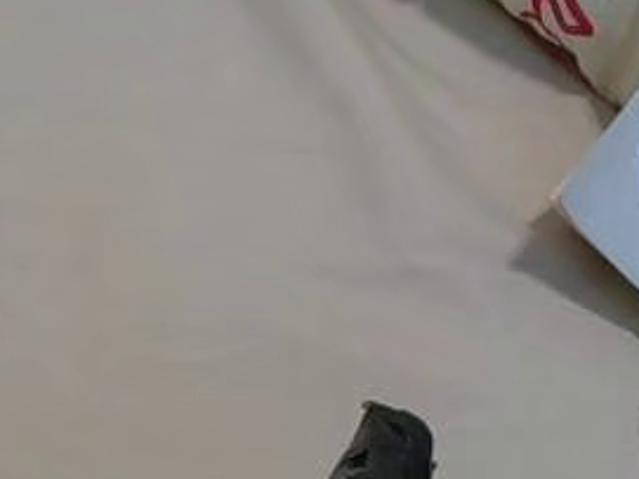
> Given 5 inches, is the spot at pixel (142, 263) nearer the camera than that?
No
> Can you tell how far the spot at pixel (279, 281) is from the camera? Round it. Use a full sentence.
The picture puts the spot at pixel (279, 281) at a depth of 9 inches.
> Camera distance of the spot at pixel (637, 5)? Round it. Use a full sentence.
The spot at pixel (637, 5) appears at a camera distance of 10 inches.
> What's the 3D distance the spot at pixel (142, 263) to the spot at pixel (637, 5)? Round it. Use a full sentence.
The Euclidean distance from the spot at pixel (142, 263) to the spot at pixel (637, 5) measures 6 inches.
> how far away is the spot at pixel (541, 17) from the camera in this shot
Round it. Use a full sentence.
In this image, the depth of the spot at pixel (541, 17) is roughly 12 inches.
> Compute the norm of the vector from the spot at pixel (265, 95) to the spot at pixel (425, 449). Round it. Use a full sentence.
Measured in 3D, the distance from the spot at pixel (265, 95) to the spot at pixel (425, 449) is 7 inches.
> How far away does the spot at pixel (425, 449) sit from the point where this was shot? Round it. Use a full sentence.
The camera is separated from the spot at pixel (425, 449) by 4 inches.
> What's the camera's distance to the spot at pixel (265, 95)? Round it. Use a full sentence.
The range from the camera to the spot at pixel (265, 95) is 11 inches.
